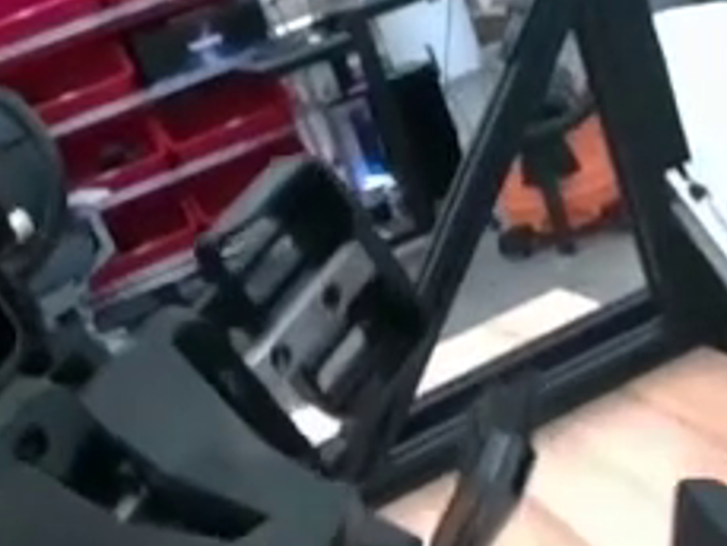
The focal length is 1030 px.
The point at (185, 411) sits 0.2 meters from the camera.
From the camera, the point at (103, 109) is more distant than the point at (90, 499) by 3.7 meters.
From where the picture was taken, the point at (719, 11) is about 3.2 meters away.
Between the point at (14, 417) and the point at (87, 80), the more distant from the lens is the point at (87, 80).
